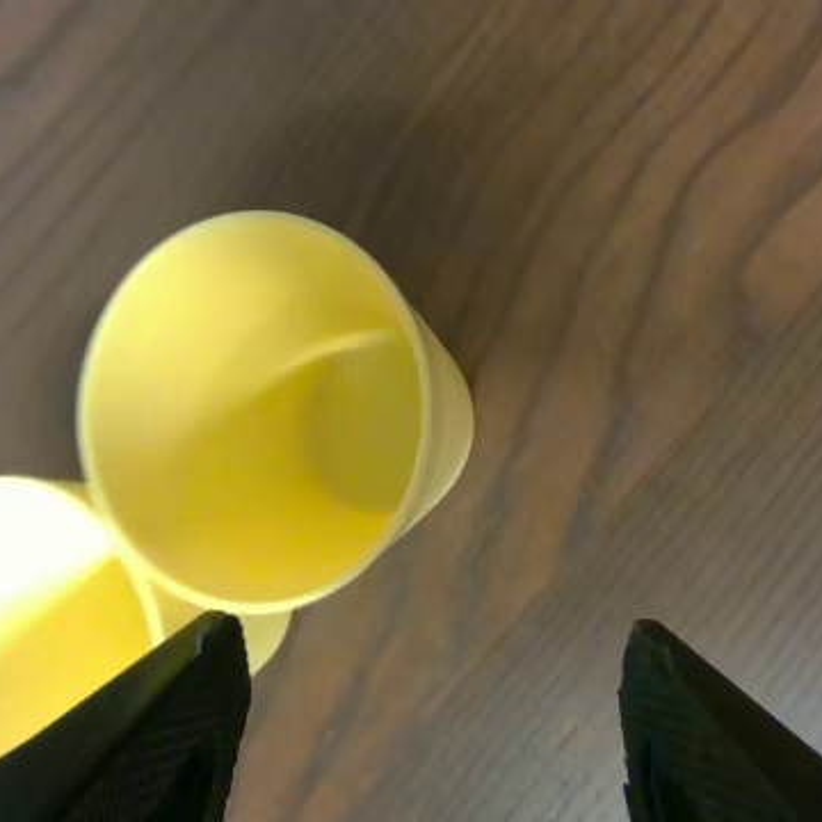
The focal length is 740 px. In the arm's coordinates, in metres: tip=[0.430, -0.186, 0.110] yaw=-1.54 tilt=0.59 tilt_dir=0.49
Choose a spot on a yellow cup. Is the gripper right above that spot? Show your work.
Yellow cup: pixel (277, 403)
Spot straight below the gripper: (546, 569)
Offset right in the picture ≈ -0.074 m
Offset up in the picture ≈ 0.046 m
Picture right, in the arm's axes = (cos(yaw), sin(yaw)) = (cos(-1.54), sin(-1.54)) = (0.031, -1.000)
Picture up, in the arm's axes = (-sin(yaw), cos(yaw)) = (1.000, 0.031)
Move = offset right × picture right + offset up × picture up = -0.074 × (0.031, -1.000) + 0.046 × (1.000, 0.031) = (0.044, 0.075) m
Goal = tip + move = (0.430, -0.186) + (0.044, 0.075) = (0.474, -0.111) m
Distance to move = √(0.044² + 0.075²) = 0.087 m
Lined up (within 0.02 m)? 0.087 ≥ 0.02, so no
